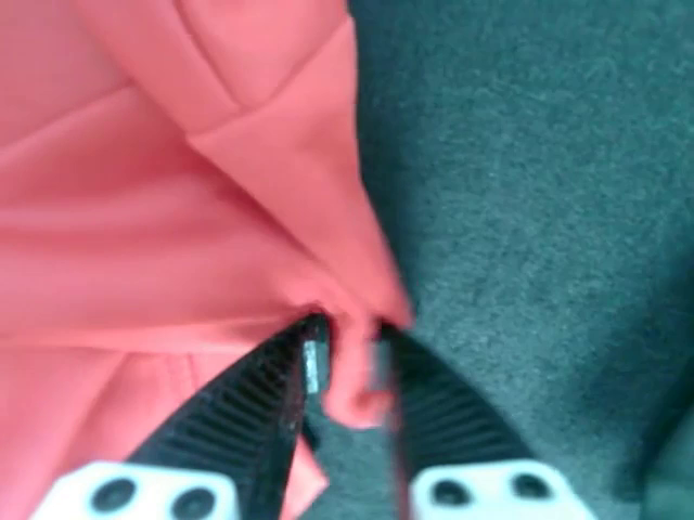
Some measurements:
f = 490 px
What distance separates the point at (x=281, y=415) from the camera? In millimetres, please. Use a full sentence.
The depth of the point at (x=281, y=415) is 96 mm.
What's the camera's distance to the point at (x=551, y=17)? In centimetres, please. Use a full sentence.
The point at (x=551, y=17) sits 9.8 cm from the camera.
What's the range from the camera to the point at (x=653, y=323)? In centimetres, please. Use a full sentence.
The depth of the point at (x=653, y=323) is 12.3 cm.
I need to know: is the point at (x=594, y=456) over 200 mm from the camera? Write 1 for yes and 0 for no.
0
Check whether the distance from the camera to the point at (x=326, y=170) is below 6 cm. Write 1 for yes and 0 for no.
0
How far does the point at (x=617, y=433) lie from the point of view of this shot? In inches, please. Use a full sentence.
From where the picture was taken, the point at (x=617, y=433) is about 5.3 in away.
